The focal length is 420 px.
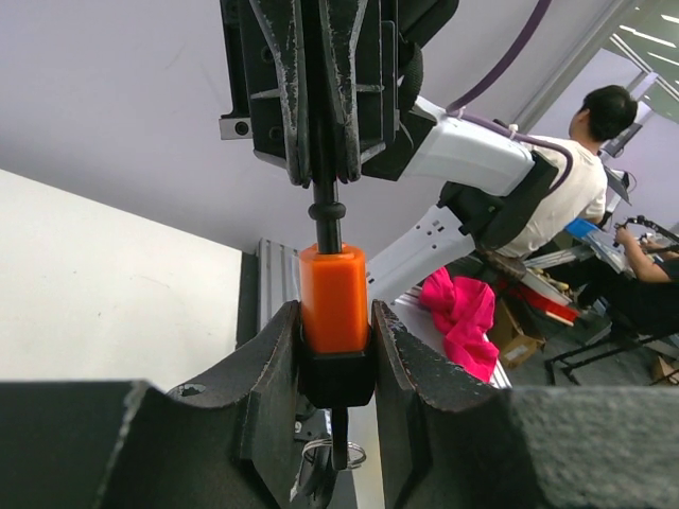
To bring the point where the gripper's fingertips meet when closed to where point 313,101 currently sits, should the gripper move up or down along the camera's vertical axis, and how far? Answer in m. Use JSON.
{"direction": "up", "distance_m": 0.061}

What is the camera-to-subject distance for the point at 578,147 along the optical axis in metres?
1.765

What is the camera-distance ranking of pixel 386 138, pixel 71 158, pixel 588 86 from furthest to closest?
pixel 588 86 > pixel 71 158 > pixel 386 138

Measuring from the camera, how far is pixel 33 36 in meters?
0.554

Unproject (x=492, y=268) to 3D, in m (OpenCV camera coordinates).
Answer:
(0.731, 0.038, 2.013)

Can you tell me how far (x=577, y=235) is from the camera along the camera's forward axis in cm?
273.1

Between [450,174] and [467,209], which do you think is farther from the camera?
[467,209]

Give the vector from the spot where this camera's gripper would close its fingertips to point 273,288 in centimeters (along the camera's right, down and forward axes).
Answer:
(-11.8, 3.2, 58.2)

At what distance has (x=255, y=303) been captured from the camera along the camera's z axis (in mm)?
688

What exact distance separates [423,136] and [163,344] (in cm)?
42.1

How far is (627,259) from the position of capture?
250.9cm

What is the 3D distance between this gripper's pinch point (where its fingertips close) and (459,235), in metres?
0.366

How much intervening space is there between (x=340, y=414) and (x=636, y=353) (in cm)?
520.6

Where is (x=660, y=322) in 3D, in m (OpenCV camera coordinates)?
(1.923, 0.373, 2.484)

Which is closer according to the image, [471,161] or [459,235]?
[471,161]

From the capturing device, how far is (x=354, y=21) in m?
0.119

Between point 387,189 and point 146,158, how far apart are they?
0.425 m

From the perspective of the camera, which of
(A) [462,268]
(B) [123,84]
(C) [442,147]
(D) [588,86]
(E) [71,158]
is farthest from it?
(D) [588,86]

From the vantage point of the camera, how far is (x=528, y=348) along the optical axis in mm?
2534

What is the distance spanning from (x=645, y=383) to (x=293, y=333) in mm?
4750

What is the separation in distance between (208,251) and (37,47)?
36.5 cm

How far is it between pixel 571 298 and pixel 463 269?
0.723m

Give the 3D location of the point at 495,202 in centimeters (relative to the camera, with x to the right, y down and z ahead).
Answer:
(17.2, -6.6, 46.5)

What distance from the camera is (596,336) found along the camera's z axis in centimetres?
308.3

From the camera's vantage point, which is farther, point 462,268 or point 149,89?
point 462,268

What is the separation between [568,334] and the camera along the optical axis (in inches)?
137.98

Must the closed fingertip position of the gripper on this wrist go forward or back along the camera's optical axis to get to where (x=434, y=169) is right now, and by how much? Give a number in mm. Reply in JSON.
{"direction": "forward", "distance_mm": 206}
